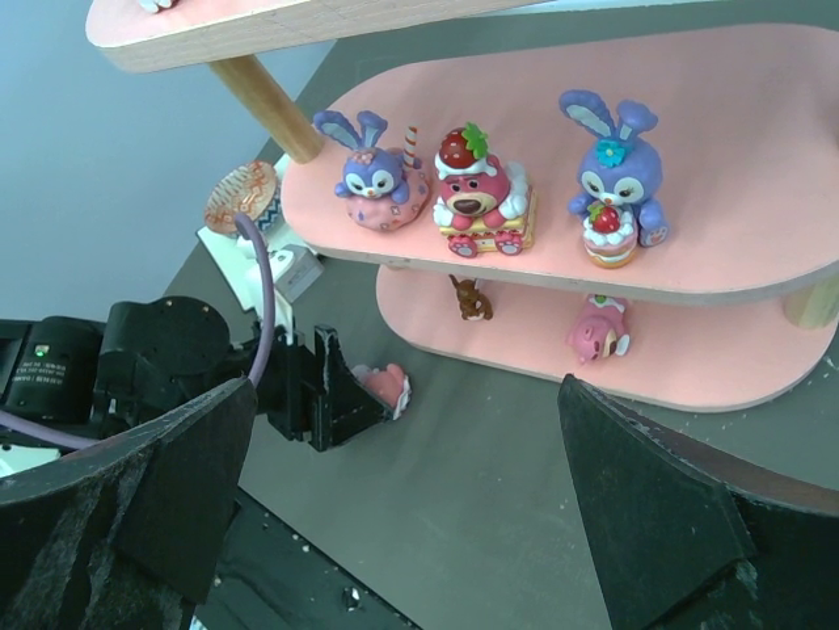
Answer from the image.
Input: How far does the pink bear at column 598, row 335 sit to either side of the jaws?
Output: For the pink bear at column 598, row 335: 0.138 m to the right.
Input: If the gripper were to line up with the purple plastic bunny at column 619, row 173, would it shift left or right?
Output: Right, as far as I can tell.
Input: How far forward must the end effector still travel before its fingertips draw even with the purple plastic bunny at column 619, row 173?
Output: Approximately 0.114 m.
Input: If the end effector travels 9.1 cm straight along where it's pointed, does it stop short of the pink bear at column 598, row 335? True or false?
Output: True.
